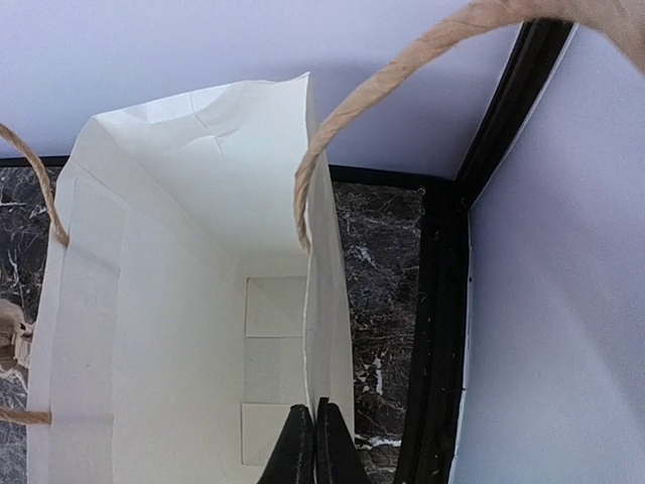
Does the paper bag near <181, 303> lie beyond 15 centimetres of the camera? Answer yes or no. Yes.
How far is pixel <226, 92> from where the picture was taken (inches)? Approximately 5.6 inches.
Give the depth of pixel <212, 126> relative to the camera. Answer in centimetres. Approximately 16.1 centimetres.
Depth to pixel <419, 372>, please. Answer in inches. Approximately 13.7 inches.
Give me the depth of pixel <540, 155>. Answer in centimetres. Approximately 25.4 centimetres.
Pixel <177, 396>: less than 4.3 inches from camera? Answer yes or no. No.
